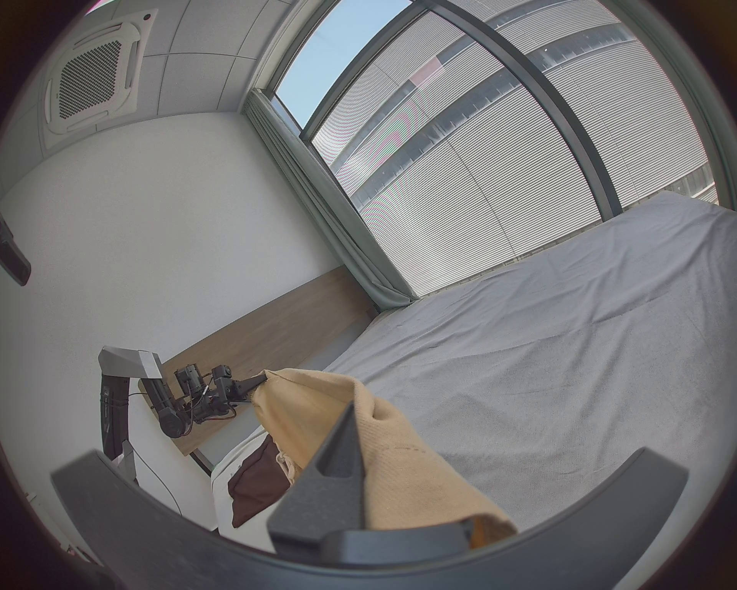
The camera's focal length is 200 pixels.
### From the camera, how far is the spot at [470, 207]?
100.5 cm

### What's the difference between how far the spot at [230, 209] is and how far the spot at [539, 321] is from the camera?
69.0 cm

### Can you measure the spot at [462, 449] to the spot at [360, 171]?
153.9 cm

### Tell me how far into the scene the spot at [462, 449] sits, measured from the camera.
26.2 cm

### Tell me the distance from the viewpoint to the spot at [280, 288].
117.1 cm

### If I'm looking through this camera, how far away is the spot at [360, 171]?
127.4 cm

